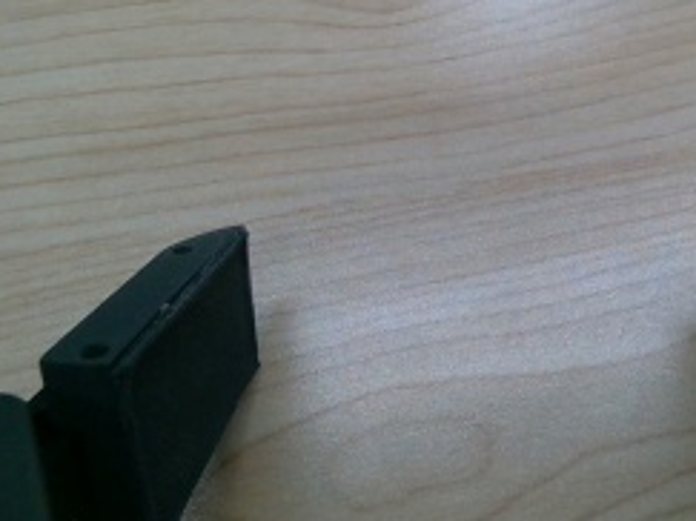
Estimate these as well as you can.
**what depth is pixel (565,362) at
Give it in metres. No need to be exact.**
0.10 metres

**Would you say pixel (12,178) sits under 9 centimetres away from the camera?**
No

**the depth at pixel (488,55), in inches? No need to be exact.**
5 inches

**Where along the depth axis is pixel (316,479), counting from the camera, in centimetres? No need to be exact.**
10 centimetres

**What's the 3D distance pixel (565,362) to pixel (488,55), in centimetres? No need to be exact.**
7 centimetres

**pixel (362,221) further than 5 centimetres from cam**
Yes

